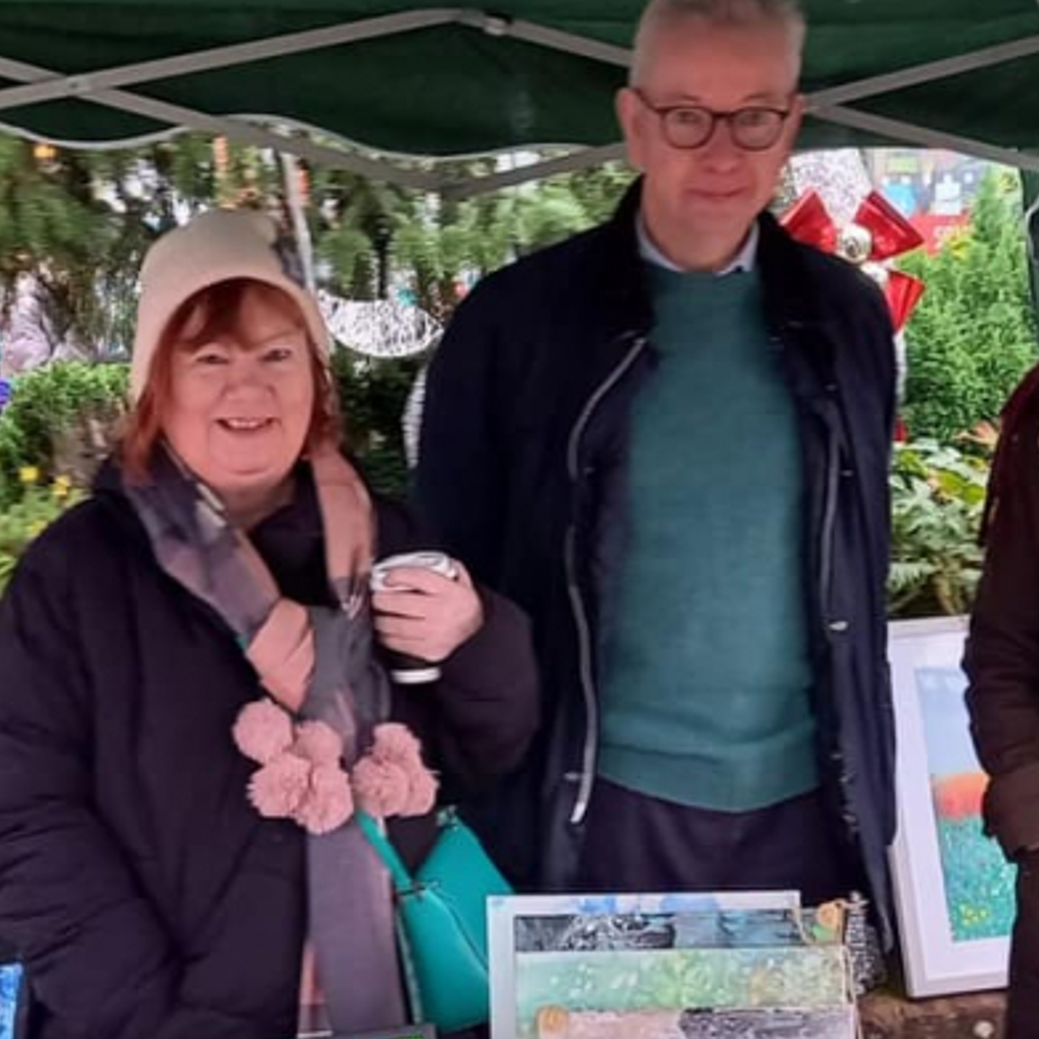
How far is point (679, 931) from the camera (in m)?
1.53
